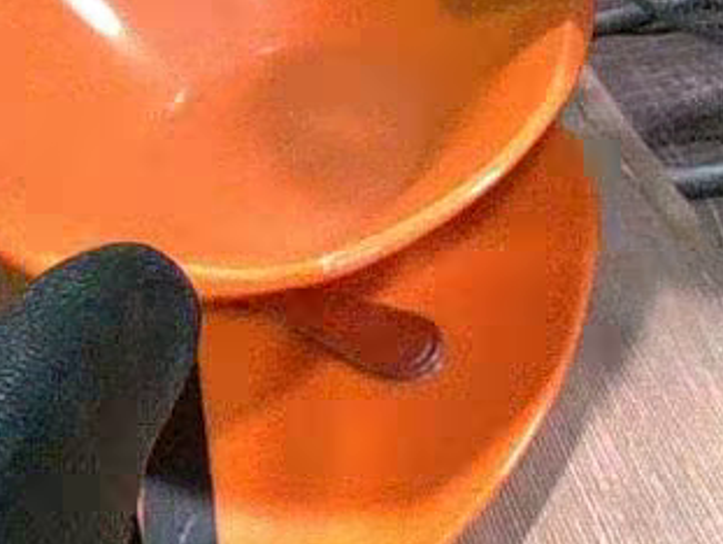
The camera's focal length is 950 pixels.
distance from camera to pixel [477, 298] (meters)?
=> ~0.252 meters
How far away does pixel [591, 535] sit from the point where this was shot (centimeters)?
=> ~21.1 centimeters
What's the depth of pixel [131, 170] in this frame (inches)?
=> ~11.3 inches
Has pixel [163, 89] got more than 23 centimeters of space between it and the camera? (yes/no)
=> yes
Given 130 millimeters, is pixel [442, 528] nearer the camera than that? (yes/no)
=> no
